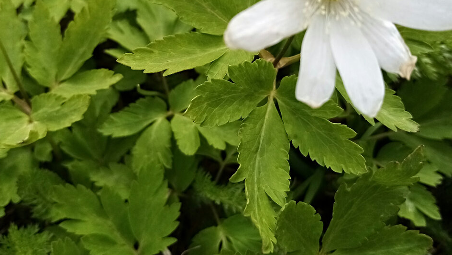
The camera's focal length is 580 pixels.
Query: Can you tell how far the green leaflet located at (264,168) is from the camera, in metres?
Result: 0.114 m.
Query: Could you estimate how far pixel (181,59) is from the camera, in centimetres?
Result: 11.9 cm.
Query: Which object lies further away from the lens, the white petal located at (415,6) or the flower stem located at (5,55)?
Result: The flower stem.
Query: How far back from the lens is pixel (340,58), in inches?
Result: 4.0 in.
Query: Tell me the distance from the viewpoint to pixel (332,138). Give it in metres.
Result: 0.115 m.
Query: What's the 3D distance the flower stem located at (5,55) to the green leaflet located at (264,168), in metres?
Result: 0.064 m.
